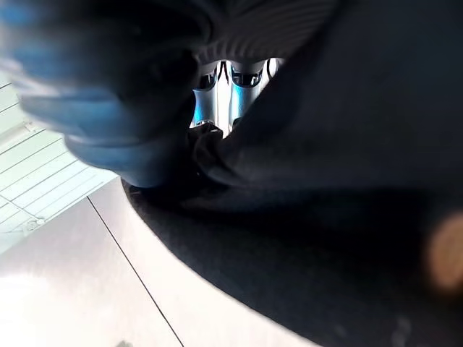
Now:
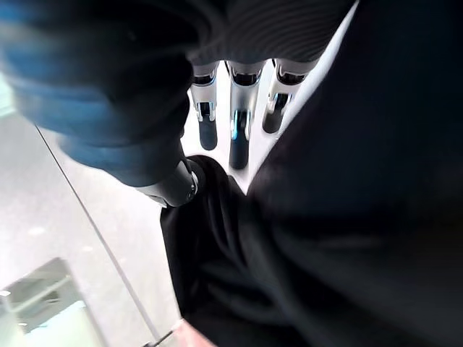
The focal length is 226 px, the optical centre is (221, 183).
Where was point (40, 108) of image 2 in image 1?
on the gripper
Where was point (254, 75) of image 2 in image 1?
on the gripper
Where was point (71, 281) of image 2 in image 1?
out of view
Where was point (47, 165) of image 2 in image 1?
[108, 244]
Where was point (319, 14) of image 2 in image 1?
on the gripper
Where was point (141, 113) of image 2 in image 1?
on the gripper
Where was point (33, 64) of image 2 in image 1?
on the gripper
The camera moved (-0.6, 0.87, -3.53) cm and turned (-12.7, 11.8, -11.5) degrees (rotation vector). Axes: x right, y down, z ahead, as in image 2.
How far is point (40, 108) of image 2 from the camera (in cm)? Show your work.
In image 1: it moves with the camera, so can't triangulate
Depth: about 5.6 cm
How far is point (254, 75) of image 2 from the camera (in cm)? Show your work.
In image 1: it moves with the camera, so can't triangulate
Depth: about 13.9 cm
